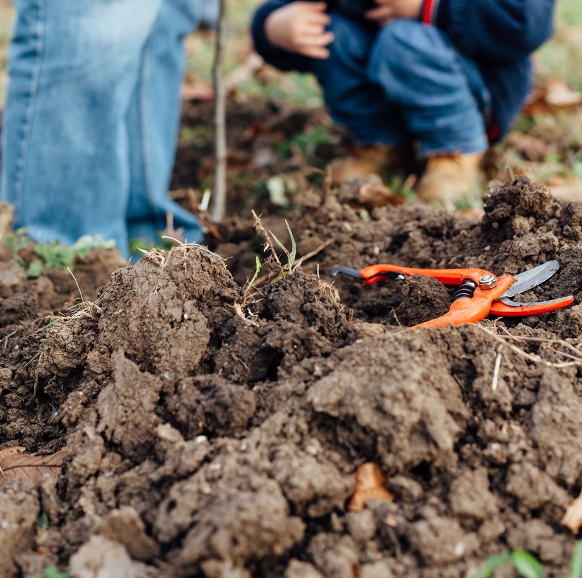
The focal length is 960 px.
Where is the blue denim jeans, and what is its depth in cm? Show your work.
Position in the image: (404, 86)
Edges: (330, 53), (484, 124)
Size in pixels = √((484 − 330)² + (124 − 53)²) = 170 px
Actual size ≈ 20.8 cm
Depth = focal length × actual size ÷ size in pixels = 960 × 20.8 ÷ 170 = 117.5 cm
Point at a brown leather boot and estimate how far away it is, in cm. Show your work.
Position in the image: (372, 161)
Edges: (332, 170), (412, 153)
Size in pixels = √((412 − 332)² + (170 − 153)²) = 82 px
Actual size ≈ 10.8 cm
Depth = focal length × actual size ÷ size in pixels = 960 × 10.8 ÷ 82 = 126.4 cm
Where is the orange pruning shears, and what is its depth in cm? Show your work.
Position in the image: (472, 290)
Edges: (331, 273), (572, 300)
Size in pixels = √((572 − 331)² + (300 − 273)²) = 243 px
Actual size ≈ 19.5 cm
Depth = focal length × actual size ÷ size in pixels = 960 × 19.5 ÷ 243 = 77.0 cm
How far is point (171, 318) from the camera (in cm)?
74.0
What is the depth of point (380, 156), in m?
1.253
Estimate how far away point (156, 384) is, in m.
0.719
